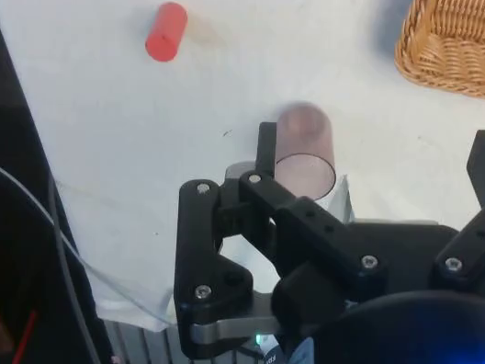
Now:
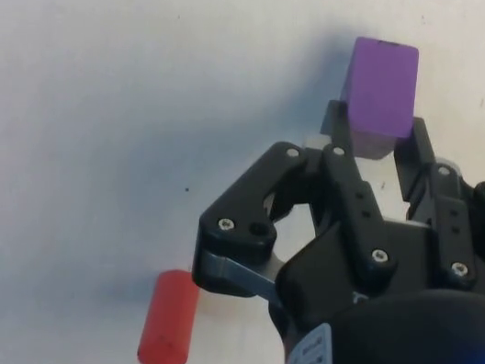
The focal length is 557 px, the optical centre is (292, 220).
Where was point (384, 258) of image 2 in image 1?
moved
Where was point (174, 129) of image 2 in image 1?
out of view
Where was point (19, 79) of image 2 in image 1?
out of view
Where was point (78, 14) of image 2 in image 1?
out of view
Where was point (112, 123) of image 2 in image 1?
out of view
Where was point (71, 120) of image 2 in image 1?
out of view
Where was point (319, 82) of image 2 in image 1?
out of view
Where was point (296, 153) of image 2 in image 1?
moved
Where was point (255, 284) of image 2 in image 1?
moved
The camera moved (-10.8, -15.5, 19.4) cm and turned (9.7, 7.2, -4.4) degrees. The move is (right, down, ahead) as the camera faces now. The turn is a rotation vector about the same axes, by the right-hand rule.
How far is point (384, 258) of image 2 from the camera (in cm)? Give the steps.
In image 1: it moved, so can't triangulate
Depth by eye: about 14.1 cm
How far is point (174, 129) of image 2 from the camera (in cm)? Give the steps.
In image 1: out of view, so can't triangulate
Depth by eye: about 29.6 cm
